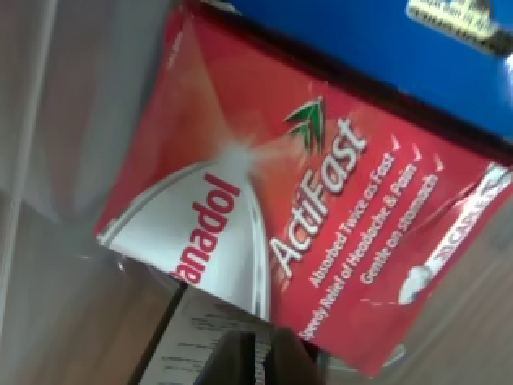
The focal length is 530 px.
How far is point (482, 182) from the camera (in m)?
0.108
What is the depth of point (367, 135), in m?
0.109
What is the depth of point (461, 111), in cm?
10.7
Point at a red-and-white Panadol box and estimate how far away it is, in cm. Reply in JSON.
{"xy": [296, 198], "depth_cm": 11.7}
